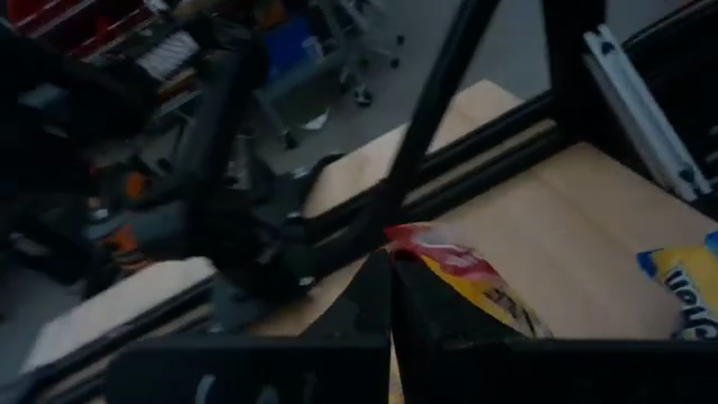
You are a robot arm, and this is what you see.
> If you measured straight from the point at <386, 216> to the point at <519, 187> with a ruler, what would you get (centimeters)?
13.3
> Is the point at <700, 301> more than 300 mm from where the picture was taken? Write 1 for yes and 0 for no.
0
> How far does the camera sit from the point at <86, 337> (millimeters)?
464
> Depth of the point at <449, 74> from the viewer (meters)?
0.295
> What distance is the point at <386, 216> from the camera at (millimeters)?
361
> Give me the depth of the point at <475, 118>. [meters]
0.459
